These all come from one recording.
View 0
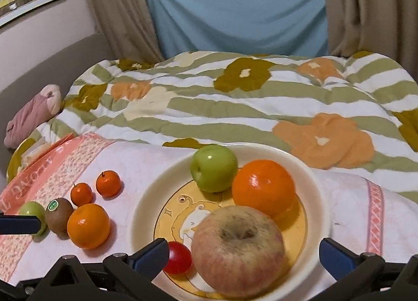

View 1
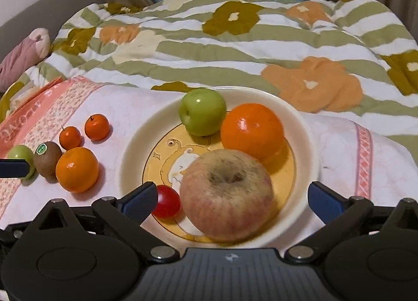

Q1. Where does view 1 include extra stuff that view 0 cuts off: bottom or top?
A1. bottom

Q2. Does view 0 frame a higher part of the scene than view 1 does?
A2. yes

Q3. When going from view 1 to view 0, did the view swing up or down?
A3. up

